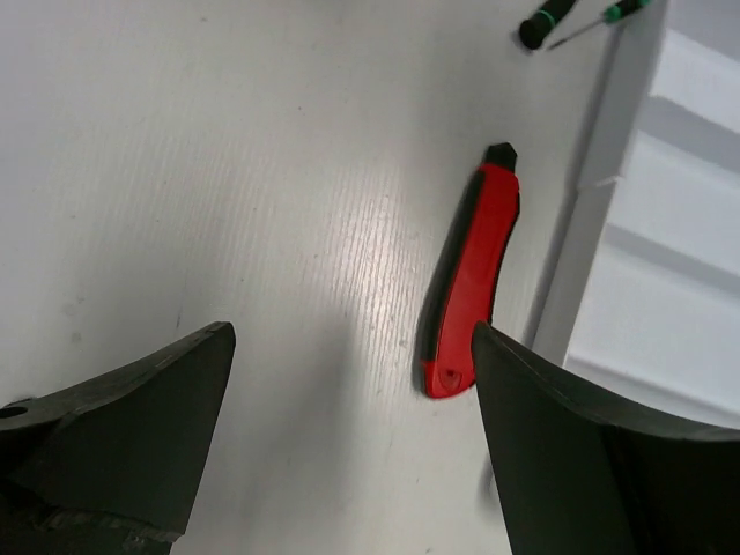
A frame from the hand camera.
- For this image, determine the depth of the green screwdriver. Answer in meters. Tell me briefly.
- Depth: 0.295 m.
- Estimate how far the red-and-black knife at pixel <466, 276> lies from the green screwdriver at pixel <618, 16> in the physical scene. Answer in meters. Tell me briefly.
- 0.207 m or so.
- Give your best guess for how wide the red-and-black knife is. Answer in meters. Tell me briefly.
- I'd estimate 0.036 m.
- Let me know the length of the red-and-black knife. Answer in meters. Tell me briefly.
- I'd put the red-and-black knife at 0.161 m.
